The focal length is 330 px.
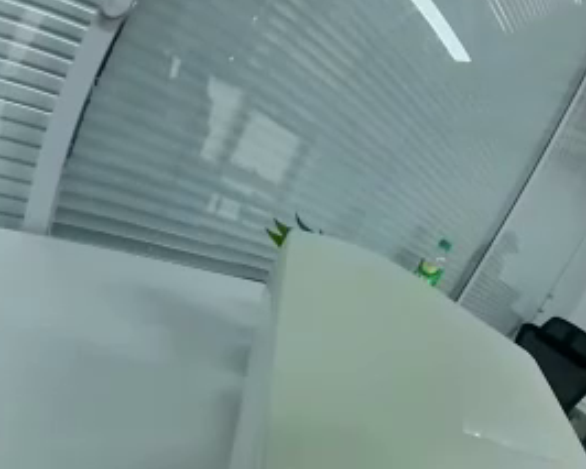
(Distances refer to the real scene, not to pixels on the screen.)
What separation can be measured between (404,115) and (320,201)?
0.242m

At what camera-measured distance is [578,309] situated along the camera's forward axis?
2.116m

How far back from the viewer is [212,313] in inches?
16.01

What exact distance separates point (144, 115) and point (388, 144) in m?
0.434

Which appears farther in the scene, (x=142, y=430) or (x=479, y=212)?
(x=479, y=212)

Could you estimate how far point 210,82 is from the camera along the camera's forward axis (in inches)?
18.73

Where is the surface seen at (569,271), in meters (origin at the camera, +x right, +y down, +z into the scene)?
(1.682, 0.128, 1.637)

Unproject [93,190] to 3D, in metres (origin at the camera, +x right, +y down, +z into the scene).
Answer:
(-0.267, -0.070, 0.448)

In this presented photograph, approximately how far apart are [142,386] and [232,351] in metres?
0.118

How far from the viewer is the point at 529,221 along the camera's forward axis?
1.080 meters

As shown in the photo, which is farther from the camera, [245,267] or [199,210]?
[245,267]

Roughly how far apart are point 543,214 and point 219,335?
130.9cm

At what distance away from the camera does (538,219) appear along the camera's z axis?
1110mm

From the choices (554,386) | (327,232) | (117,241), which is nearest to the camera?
(117,241)

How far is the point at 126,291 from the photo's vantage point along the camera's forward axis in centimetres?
36.6

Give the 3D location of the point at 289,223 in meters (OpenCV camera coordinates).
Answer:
(-0.006, -0.020, 0.622)

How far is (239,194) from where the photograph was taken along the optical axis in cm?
55.9

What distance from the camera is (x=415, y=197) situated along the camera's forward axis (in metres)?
0.753

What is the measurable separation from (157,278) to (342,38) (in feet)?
1.507

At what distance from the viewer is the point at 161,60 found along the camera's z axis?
435mm

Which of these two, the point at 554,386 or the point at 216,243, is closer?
the point at 216,243

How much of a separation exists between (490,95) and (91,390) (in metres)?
0.929

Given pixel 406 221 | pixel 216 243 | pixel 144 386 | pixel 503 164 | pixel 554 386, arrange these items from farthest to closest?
pixel 554 386
pixel 503 164
pixel 406 221
pixel 216 243
pixel 144 386
